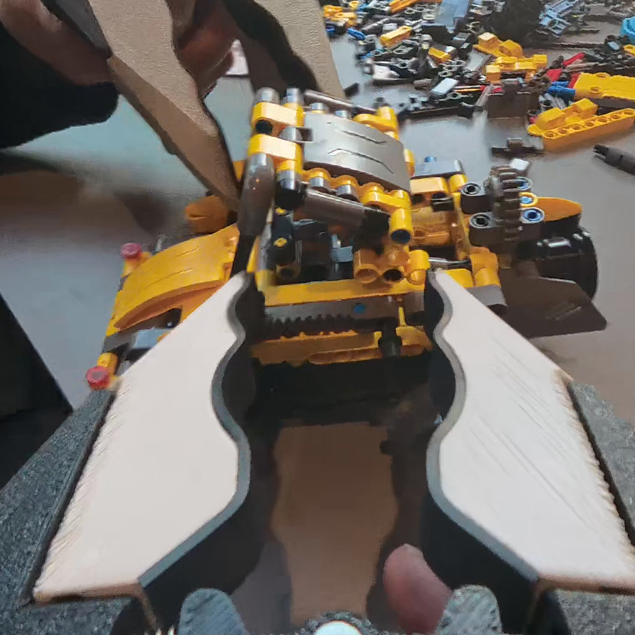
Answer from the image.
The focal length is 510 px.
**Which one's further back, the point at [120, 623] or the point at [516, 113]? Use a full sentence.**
For the point at [120, 623] versus the point at [516, 113], the deeper object is the point at [516, 113].

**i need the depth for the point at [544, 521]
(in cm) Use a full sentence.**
From the look of it, the point at [544, 521] is 6.7 centimetres from the camera.

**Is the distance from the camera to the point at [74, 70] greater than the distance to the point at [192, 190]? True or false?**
False.

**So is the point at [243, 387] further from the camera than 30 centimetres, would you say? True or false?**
False.

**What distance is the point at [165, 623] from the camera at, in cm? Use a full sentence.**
The point at [165, 623] has a depth from the camera of 6.5 centimetres.

